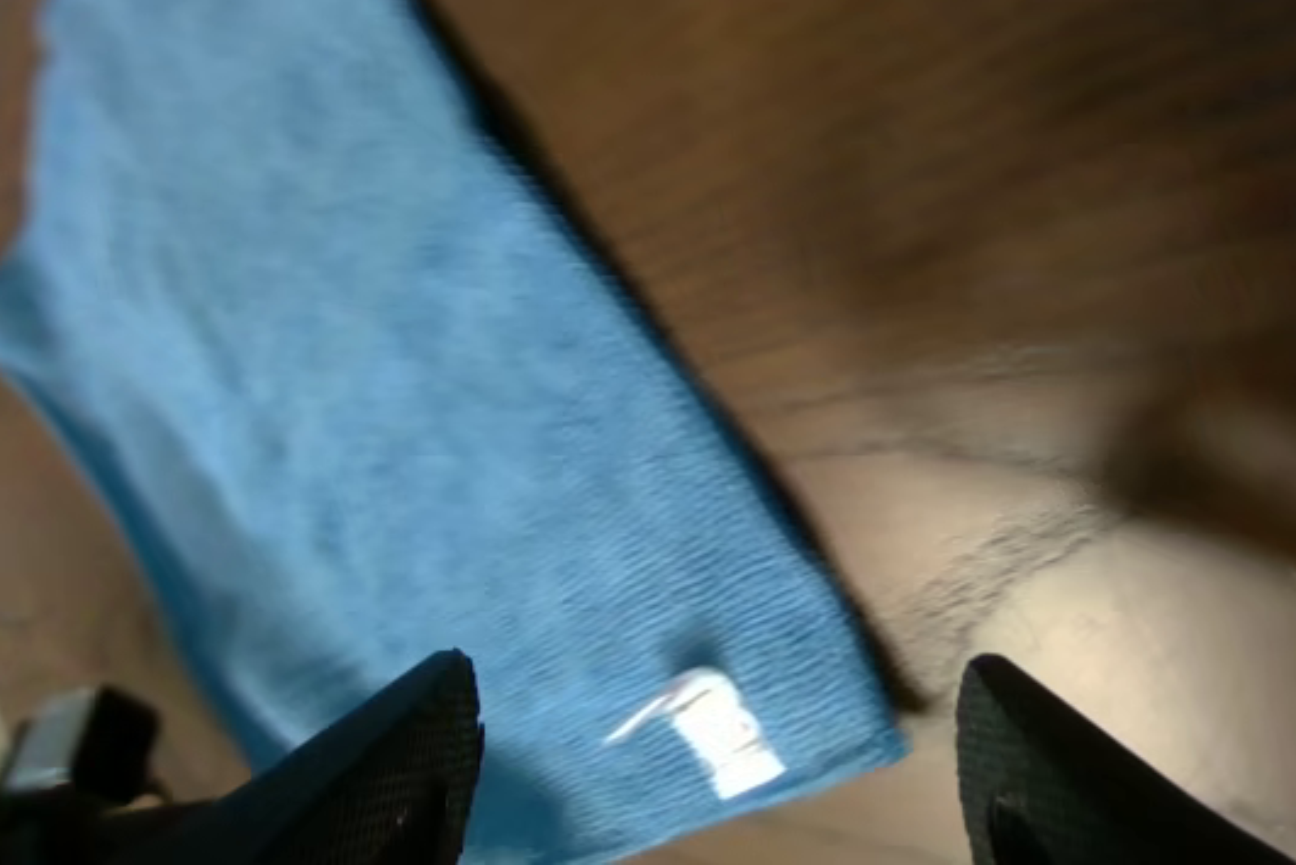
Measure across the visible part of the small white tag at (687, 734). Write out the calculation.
Actual size ≈ 2.5 cm
Endpoints: (656, 698), (737, 792)
Apparent size = sqrt((737 - 656)^2 + (792 - 698)^2) = 124 px
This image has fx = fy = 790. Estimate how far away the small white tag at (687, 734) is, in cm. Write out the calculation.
Depth = focal length * actual size / apparent size = 790 * 2.5 / 124 = 15.9 cm
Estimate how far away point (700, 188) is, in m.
0.133
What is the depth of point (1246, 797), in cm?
10.8
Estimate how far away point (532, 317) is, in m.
0.164
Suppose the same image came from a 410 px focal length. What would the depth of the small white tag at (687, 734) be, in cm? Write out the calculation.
Depth = focal length * actual size / apparent size = 410 * 2.5 / 124 = 8.3 cm
